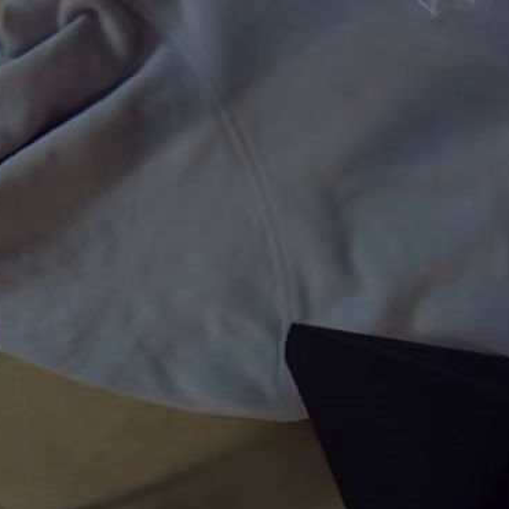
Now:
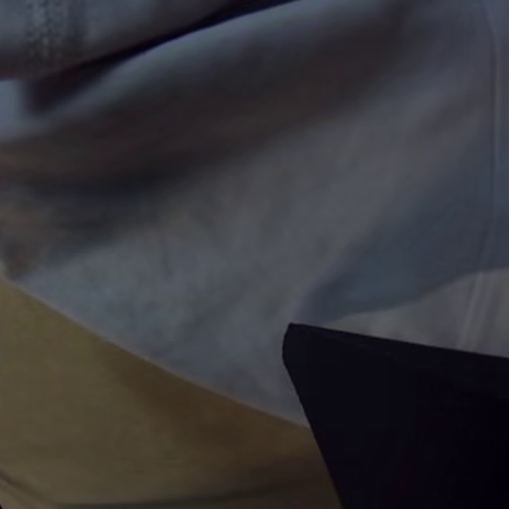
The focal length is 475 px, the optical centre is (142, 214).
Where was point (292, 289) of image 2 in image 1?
[135, 301]
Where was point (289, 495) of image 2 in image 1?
[206, 484]
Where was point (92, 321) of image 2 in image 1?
[17, 350]
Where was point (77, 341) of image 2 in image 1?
[11, 368]
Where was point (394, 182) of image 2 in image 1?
[179, 212]
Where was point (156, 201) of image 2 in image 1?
[36, 257]
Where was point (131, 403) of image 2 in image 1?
[58, 413]
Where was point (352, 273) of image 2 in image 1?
[172, 281]
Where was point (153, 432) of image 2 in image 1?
[80, 437]
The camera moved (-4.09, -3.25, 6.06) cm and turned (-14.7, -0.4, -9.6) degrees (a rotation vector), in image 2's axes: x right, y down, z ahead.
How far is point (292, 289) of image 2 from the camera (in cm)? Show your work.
Match in image 1: (135, 301)
Lens distortion: too large to triangulate
Estimated depth ≈ 11.5 cm
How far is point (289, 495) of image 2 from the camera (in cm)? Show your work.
Match in image 1: (206, 484)
Lens distortion: too large to triangulate
Estimated depth ≈ 14.7 cm
